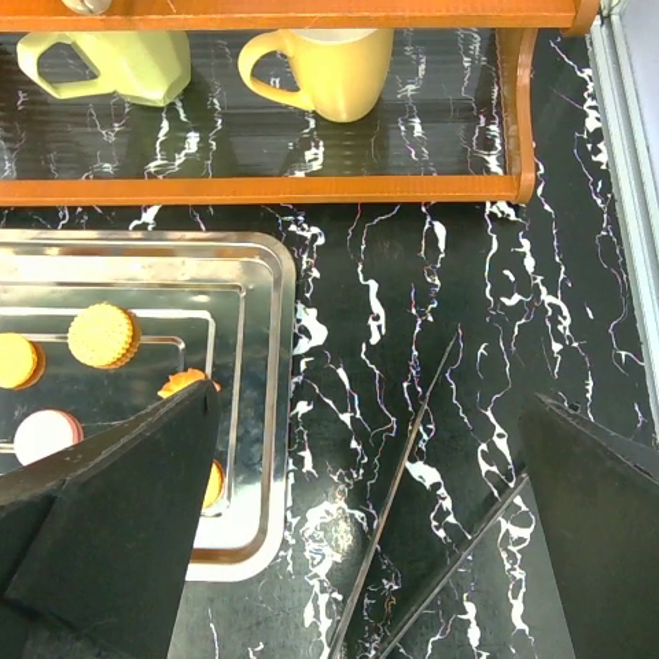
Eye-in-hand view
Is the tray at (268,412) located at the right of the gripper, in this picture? No
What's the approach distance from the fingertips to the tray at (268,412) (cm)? 13.6 centimeters
